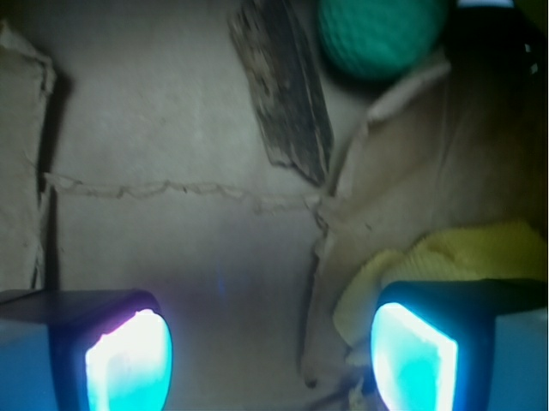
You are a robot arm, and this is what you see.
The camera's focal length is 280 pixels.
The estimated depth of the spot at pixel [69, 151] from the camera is 104 millimetres.
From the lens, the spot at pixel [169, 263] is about 118 millimetres away.
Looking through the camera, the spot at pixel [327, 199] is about 122 millimetres away.
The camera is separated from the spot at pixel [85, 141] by 105 millimetres.
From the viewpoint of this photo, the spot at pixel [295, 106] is 104 millimetres away.
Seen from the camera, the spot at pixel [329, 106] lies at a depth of 115 millimetres.
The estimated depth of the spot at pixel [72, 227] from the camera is 108 millimetres.
